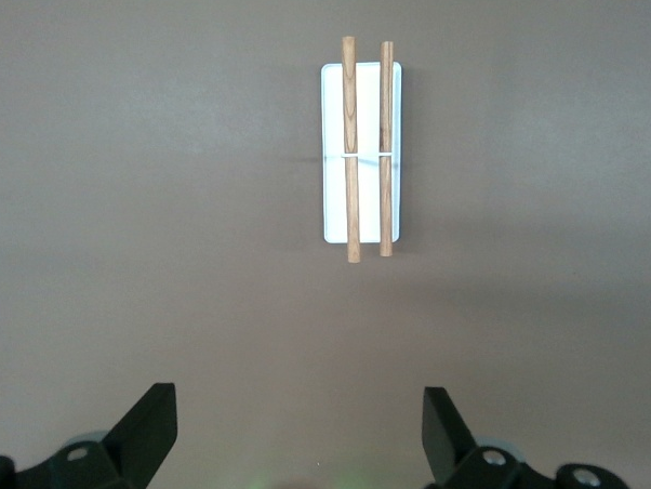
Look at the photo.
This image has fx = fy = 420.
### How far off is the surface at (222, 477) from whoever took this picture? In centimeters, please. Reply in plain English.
The z-distance from the camera to the surface at (222, 477) is 69.0 cm.

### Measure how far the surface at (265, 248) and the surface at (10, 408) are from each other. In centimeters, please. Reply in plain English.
In the real scene, the surface at (265, 248) and the surface at (10, 408) are separated by 51.1 cm, point to point.

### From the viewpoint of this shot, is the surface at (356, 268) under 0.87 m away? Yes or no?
yes

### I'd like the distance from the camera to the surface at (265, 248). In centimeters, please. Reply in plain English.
The range from the camera to the surface at (265, 248) is 61.6 cm.

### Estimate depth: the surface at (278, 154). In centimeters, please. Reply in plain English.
The surface at (278, 154) lies at roughly 59.0 cm from the camera.

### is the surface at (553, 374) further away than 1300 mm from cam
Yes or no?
no

